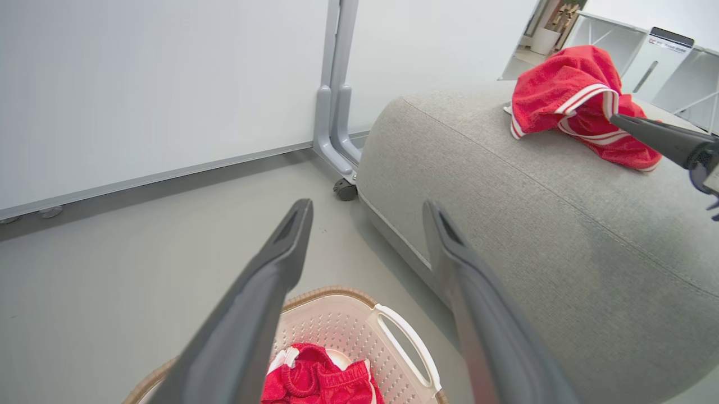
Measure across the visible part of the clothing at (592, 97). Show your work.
Actual size ~ 12.8 cm
Edges: (581, 141), (604, 51)
Size in pixels = sqrt((604 - 581)**2 + (141 - 51)**2) = 93 px
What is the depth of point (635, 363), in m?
0.271
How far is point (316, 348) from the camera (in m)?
0.378
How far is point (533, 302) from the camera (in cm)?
33.5
